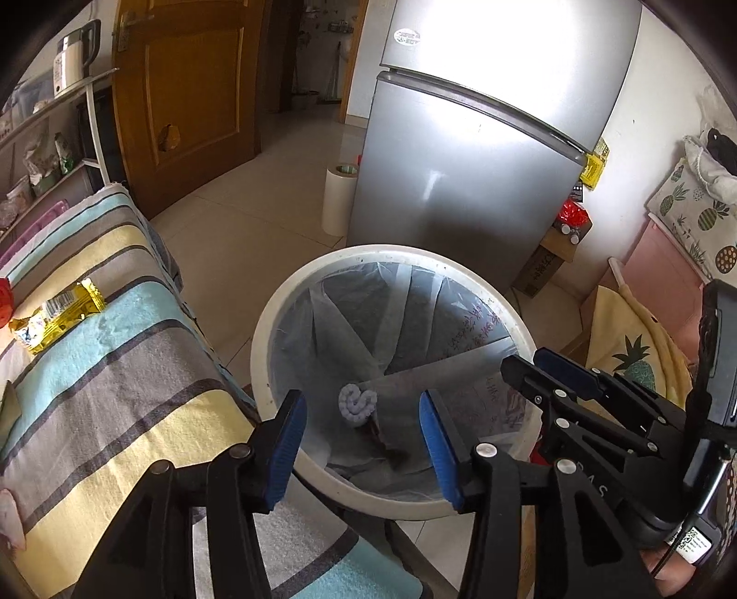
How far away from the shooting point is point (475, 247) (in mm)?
628

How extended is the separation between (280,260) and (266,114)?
2.166 m

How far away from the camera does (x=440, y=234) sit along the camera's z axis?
0.649 metres

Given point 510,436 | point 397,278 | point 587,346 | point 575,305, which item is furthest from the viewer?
point 575,305

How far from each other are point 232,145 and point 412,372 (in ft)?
4.721

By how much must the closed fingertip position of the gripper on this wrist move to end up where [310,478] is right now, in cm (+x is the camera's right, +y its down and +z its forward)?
(-3.1, 5.4, 1.2)

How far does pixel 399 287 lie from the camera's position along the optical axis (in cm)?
29.6

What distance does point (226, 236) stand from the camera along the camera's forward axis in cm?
91.4

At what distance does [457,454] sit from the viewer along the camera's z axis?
0.240 ft

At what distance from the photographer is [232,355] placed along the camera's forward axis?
0.664 m

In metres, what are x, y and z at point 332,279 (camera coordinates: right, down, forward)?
(-0.030, -0.040, 0.260)

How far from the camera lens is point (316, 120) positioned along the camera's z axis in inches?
77.61

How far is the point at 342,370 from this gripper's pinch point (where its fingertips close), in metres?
0.214

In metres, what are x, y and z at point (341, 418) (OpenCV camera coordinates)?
(-0.029, 0.115, 0.327)

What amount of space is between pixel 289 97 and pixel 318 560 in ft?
10.214

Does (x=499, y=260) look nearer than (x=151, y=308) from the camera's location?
No

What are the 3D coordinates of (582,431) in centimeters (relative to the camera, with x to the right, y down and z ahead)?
(9.1, 4.5, 8.6)

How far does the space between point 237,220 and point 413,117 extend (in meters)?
0.786

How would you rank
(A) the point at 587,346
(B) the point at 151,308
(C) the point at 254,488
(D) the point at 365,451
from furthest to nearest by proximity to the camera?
(A) the point at 587,346
(D) the point at 365,451
(B) the point at 151,308
(C) the point at 254,488

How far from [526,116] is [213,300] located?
0.911m

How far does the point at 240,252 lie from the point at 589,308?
1408 mm

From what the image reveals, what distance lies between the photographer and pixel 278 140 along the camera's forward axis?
1.549m

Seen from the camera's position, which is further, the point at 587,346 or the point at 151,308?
the point at 587,346

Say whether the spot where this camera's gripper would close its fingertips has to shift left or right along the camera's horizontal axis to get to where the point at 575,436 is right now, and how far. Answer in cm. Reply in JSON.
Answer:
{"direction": "right", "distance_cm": 8.4}

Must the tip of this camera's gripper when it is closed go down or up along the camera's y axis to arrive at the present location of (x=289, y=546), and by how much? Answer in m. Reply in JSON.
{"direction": "down", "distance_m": 0.059}

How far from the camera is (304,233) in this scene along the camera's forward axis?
3.211 ft
